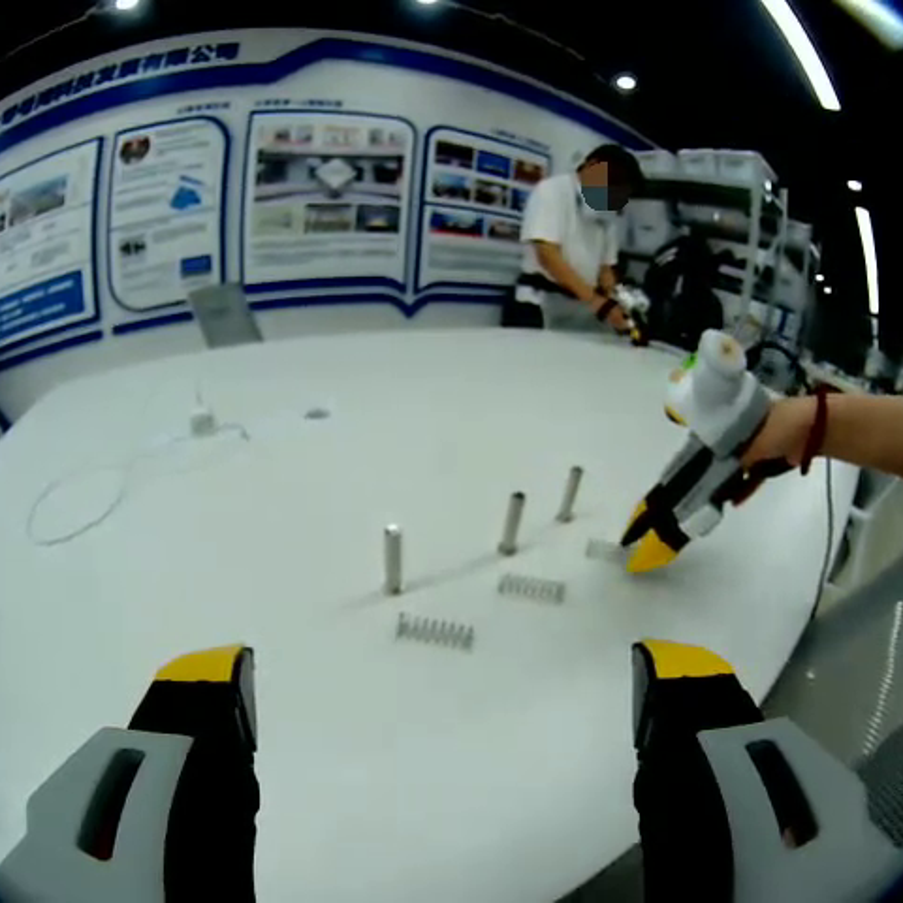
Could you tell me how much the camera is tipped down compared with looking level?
28 deg.

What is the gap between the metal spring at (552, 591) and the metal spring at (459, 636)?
1.8 inches.

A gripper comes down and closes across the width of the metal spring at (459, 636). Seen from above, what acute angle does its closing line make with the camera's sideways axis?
84 deg.

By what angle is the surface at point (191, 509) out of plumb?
90 deg.

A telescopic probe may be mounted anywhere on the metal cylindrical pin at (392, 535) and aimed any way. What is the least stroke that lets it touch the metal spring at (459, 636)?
0.9 inches.

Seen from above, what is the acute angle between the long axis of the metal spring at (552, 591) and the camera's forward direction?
80 deg.

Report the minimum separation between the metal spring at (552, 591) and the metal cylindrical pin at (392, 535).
3.0 inches.

